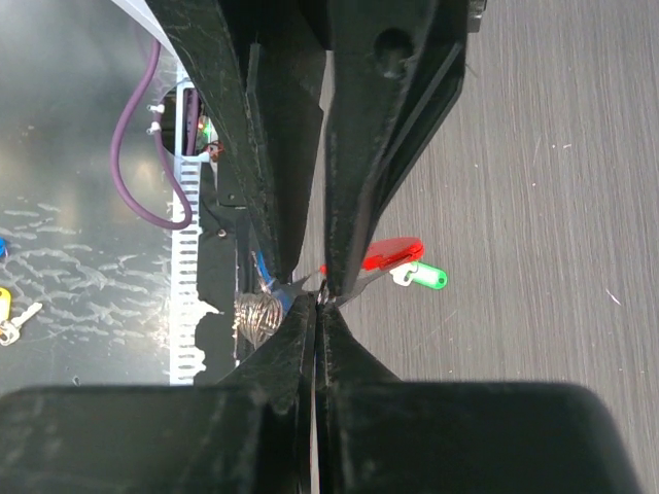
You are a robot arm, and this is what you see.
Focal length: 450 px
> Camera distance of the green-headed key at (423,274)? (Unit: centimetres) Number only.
49.7
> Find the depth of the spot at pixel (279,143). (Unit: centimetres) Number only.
12.0
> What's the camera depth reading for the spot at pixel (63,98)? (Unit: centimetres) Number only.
48.8
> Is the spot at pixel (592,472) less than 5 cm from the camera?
Yes
